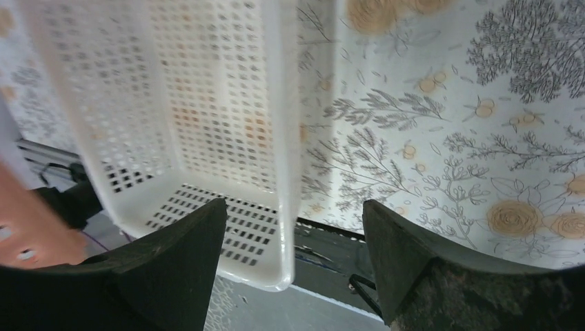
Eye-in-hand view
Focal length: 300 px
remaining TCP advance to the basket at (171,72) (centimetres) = 24.0
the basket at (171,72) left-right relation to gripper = left
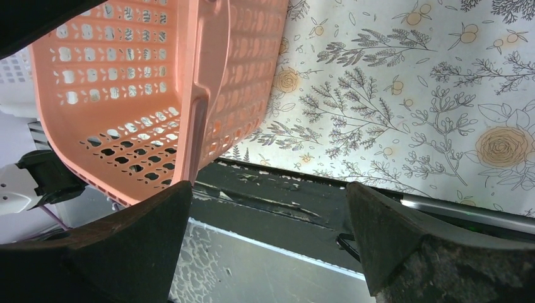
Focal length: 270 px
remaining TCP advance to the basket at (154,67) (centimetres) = 23.6
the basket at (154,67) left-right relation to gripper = left
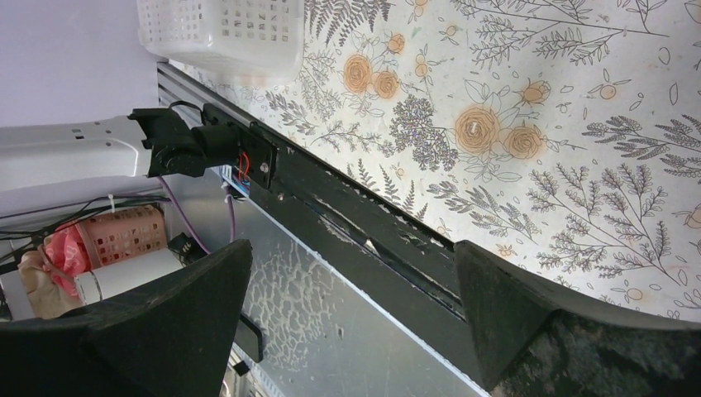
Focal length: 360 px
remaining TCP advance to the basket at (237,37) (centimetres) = 30.5
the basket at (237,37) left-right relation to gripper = left
